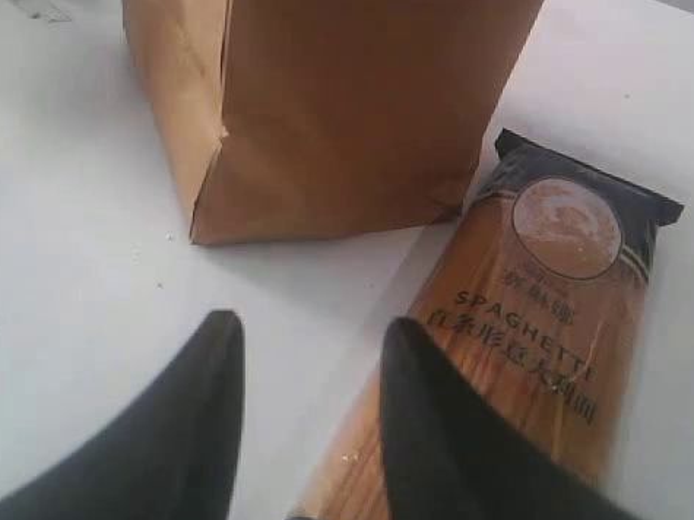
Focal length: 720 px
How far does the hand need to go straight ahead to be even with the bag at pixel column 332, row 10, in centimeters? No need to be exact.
About 16 cm.
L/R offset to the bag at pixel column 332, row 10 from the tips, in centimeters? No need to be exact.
1 cm right.
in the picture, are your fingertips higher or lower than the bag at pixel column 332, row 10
Lower.
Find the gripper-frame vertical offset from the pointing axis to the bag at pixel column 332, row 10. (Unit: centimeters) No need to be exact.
4 cm up.
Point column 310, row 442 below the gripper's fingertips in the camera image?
Yes.
